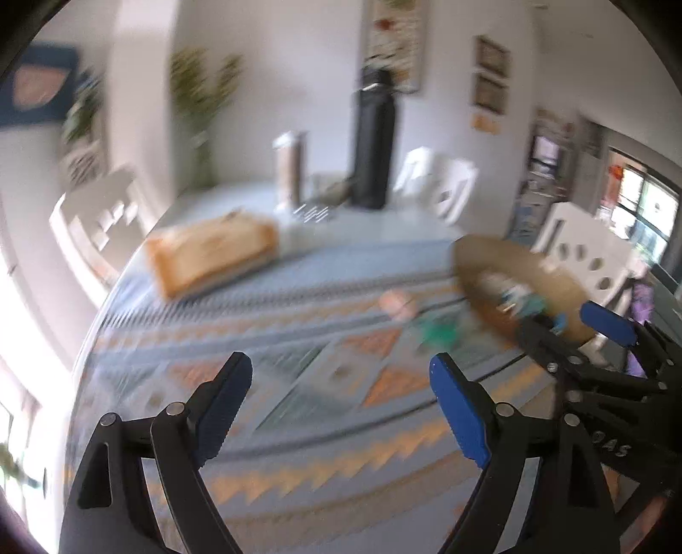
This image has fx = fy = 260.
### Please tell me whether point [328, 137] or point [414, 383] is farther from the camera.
point [328, 137]

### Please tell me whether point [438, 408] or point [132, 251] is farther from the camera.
point [132, 251]

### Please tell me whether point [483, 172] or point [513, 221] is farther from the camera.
point [513, 221]

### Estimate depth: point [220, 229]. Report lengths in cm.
33.4

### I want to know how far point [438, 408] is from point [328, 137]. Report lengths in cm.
99.8

